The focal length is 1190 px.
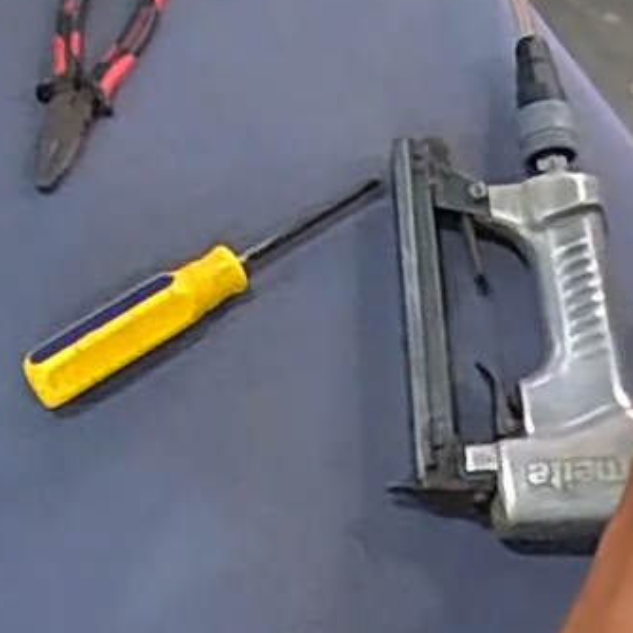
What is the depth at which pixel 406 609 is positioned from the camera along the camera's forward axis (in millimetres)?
552

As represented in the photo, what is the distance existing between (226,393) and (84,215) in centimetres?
11.5

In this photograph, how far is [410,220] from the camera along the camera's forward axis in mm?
587

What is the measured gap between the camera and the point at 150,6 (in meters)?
0.633

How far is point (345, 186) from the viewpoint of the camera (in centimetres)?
61.3

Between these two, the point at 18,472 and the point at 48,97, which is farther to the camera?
the point at 48,97

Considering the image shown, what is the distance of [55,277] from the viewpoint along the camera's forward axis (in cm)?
58.2

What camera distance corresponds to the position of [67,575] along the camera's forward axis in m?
0.548

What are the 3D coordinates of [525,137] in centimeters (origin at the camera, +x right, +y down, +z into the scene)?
(10.5, -9.0, 60.7)

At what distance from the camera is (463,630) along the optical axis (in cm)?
54.6

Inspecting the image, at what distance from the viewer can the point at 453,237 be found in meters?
0.609

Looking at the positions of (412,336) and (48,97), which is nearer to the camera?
(412,336)

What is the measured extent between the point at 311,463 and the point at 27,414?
136mm

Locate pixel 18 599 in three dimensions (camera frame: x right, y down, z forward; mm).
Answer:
(-135, 127, 544)

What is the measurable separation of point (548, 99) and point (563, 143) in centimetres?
2.4

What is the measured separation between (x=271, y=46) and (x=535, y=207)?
0.562 ft

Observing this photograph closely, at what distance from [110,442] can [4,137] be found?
17.6cm

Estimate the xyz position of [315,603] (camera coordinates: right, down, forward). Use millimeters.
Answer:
(-1, 127, 551)

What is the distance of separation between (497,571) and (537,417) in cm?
7.1

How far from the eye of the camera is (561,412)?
1.792ft
